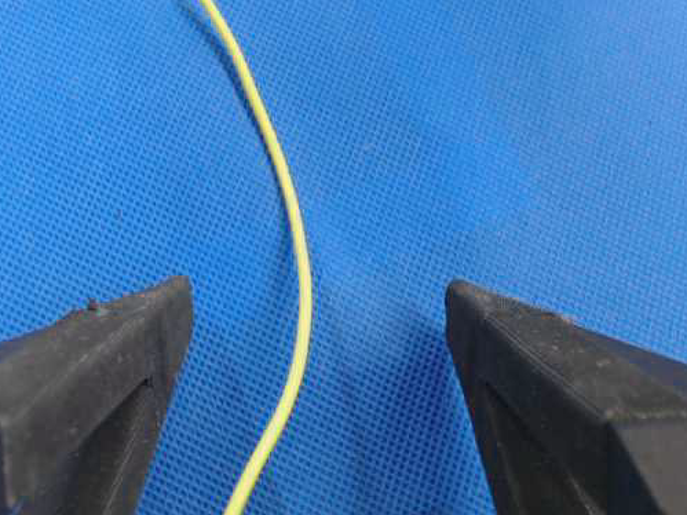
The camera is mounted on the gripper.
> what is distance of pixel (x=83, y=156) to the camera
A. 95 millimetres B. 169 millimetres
B
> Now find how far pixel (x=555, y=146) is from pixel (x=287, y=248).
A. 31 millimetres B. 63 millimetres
B
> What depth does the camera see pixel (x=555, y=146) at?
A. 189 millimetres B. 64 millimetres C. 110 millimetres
A
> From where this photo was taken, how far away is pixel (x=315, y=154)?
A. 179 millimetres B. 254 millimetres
A
